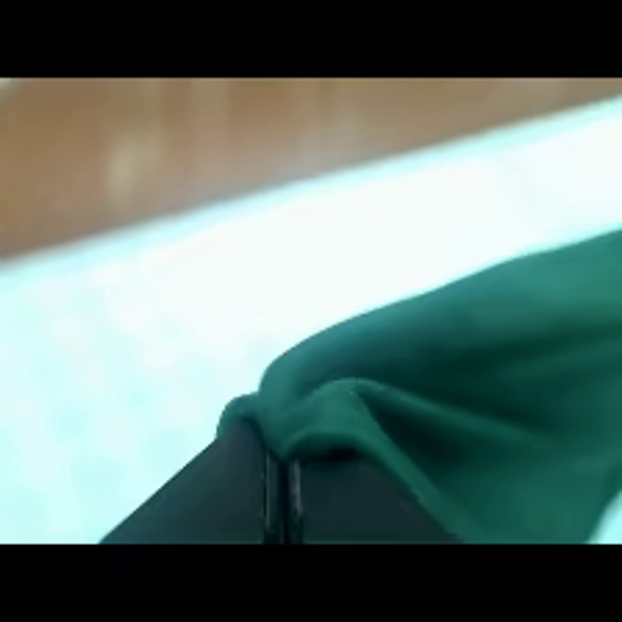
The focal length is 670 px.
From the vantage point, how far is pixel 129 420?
72.9cm

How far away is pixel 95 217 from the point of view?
34.34 inches

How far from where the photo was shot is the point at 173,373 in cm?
77.5

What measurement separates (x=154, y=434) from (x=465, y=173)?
26.73 inches

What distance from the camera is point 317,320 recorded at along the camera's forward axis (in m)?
0.856

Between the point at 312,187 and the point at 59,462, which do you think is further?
the point at 312,187

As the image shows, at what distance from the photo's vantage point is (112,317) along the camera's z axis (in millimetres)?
810

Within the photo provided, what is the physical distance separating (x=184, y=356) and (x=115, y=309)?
0.358 feet

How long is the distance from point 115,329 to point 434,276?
44.1cm

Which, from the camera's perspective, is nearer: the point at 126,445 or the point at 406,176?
the point at 126,445

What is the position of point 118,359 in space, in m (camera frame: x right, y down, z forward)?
(-0.200, 0.044, 0.775)

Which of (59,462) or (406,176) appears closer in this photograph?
(59,462)

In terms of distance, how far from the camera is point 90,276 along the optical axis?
843mm

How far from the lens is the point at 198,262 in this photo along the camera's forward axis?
2.910 ft

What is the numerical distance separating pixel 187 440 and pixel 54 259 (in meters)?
0.308

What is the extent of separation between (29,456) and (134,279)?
265mm

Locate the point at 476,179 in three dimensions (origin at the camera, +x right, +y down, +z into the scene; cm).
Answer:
(30.4, -23.4, 109.1)

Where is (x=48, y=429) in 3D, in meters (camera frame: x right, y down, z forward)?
(-0.257, 0.114, 0.709)

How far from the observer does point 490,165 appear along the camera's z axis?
1119mm

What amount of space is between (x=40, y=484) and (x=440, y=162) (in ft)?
2.572

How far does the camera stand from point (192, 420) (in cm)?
74.1
